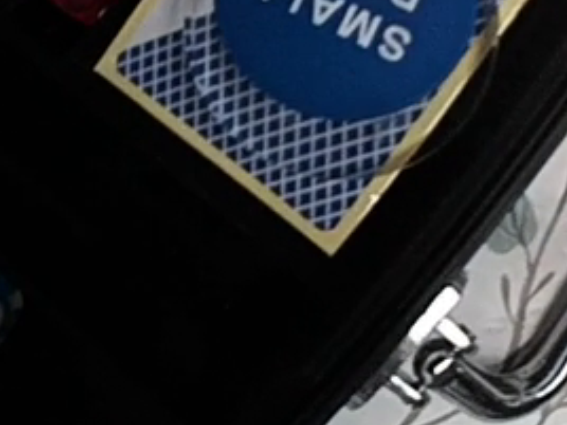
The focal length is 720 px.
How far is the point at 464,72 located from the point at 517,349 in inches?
2.68

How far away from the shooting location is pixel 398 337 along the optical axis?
0.13 m

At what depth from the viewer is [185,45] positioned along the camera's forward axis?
0.14m

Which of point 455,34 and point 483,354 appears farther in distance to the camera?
point 483,354

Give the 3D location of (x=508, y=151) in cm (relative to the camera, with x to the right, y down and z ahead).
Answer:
(4.0, -1.1, 12.5)

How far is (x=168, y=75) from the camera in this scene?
145mm

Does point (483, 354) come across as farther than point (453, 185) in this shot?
Yes

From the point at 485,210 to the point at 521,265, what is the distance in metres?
0.04

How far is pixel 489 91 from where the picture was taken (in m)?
0.13

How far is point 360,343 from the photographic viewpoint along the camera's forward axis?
0.13m

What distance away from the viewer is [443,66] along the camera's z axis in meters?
0.12

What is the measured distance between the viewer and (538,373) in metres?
0.15

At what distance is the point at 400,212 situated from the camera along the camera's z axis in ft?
0.45

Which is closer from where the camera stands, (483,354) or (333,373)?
(333,373)

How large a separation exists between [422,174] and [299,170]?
24 millimetres

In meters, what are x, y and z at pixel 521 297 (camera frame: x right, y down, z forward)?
(0.055, 0.019, 0.161)

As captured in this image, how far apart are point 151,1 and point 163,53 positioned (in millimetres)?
12
